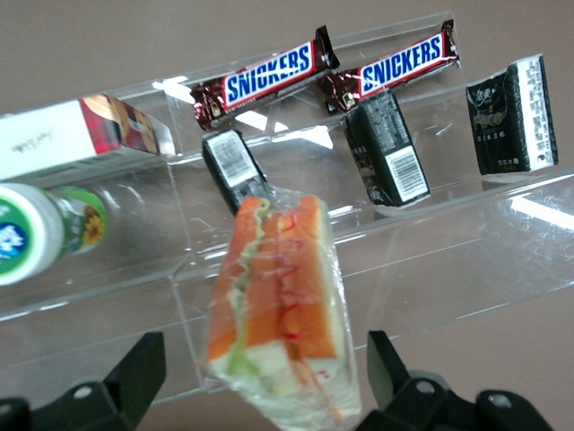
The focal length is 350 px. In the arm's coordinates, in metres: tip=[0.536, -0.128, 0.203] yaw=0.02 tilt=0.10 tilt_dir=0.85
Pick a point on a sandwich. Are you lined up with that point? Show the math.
Sandwich: at (282, 305)
Spot straight below the gripper: (269, 334)
Gap right in the picture ~ 0.004 m
Gap up in the picture ~ 0.024 m
Picture right, in the arm's axes = (cos(yaw), sin(yaw)) = (cos(0.02), sin(0.02)) = (1.000, 0.020)
Picture up, in the arm's axes = (-sin(yaw), cos(yaw)) = (-0.020, 1.000)
Move = gap right * picture right + gap up * picture up = 0.004 * (1.000, 0.020) + 0.024 * (-0.020, 1.000) = (0.004, 0.024) m
Goal = tip + move = (0.536, -0.128) + (0.004, 0.024) = (0.540, -0.104) m
Distance to move = sqrt(0.004**2 + 0.024**2) = 0.024 m
Lined up (within 0.02 m)? 0.024 >= 0.02, so no
